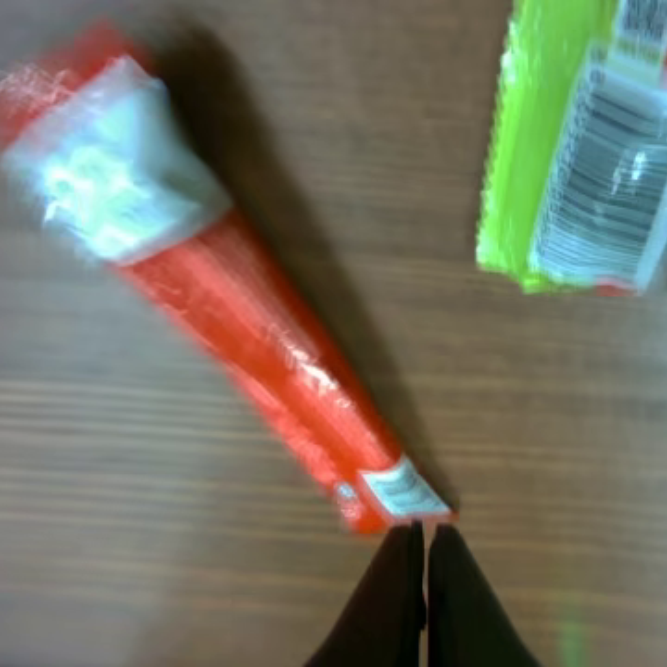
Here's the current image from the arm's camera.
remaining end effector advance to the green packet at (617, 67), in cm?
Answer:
Looks like 2.3 centimeters.
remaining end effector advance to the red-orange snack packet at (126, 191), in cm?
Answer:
Looks like 3.2 centimeters.
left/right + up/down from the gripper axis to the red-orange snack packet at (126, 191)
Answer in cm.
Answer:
The gripper should go 5.1 centimeters left and 5.0 centimeters up.
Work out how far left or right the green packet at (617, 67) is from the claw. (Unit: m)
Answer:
For the green packet at (617, 67): 0.028 meters right.
